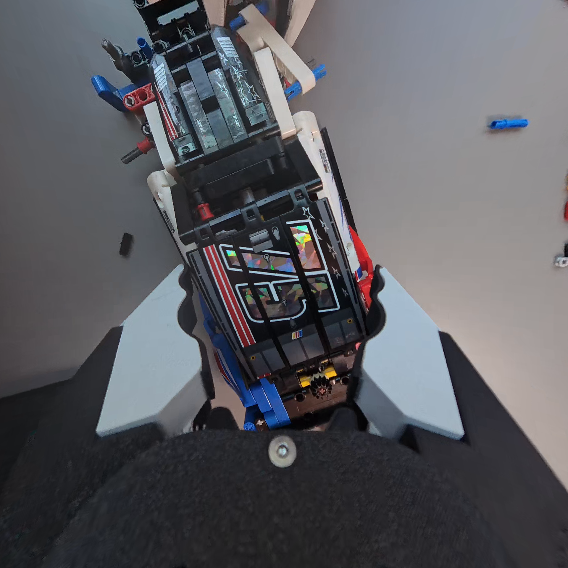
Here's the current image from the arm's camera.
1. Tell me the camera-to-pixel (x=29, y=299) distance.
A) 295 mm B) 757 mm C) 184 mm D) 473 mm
C)
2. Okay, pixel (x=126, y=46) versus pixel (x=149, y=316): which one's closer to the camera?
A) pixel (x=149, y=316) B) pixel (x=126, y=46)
A)
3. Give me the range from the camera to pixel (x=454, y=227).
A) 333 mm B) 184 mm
B)
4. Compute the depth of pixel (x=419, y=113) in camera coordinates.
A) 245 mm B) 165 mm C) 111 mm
B)
